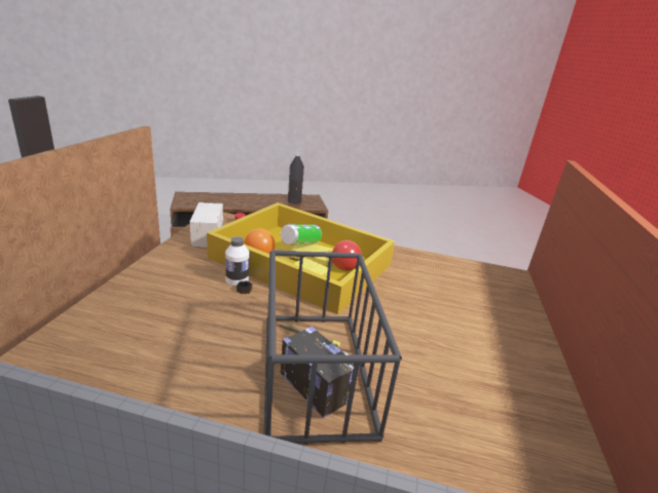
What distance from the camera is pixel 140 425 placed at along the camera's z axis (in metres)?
0.531

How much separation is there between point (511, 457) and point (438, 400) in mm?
140

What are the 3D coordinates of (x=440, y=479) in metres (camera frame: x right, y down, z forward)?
(0.162, 0.338, 0.610)

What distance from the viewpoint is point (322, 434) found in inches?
25.26

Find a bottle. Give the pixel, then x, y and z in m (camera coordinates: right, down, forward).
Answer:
(236, 262), at (-0.215, 0.037, 0.980)

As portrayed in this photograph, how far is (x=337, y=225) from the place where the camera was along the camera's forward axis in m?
1.212

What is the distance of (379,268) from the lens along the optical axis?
110.7cm

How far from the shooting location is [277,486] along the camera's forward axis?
518mm

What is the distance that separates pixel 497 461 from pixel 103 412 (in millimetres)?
569

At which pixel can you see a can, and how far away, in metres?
[300,234], 1.069 metres

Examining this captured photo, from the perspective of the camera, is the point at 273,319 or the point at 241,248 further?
the point at 241,248

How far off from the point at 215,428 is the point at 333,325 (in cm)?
42.5

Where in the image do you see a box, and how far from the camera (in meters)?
(205, 222), 1.133 meters

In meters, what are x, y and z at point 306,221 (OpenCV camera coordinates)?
(-0.066, -0.076, 1.264)

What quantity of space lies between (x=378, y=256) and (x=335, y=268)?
128 mm

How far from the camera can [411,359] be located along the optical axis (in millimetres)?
834

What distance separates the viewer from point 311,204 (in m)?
2.628

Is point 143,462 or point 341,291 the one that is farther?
point 341,291

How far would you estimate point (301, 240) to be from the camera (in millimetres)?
1083

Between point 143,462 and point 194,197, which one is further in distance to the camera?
point 194,197
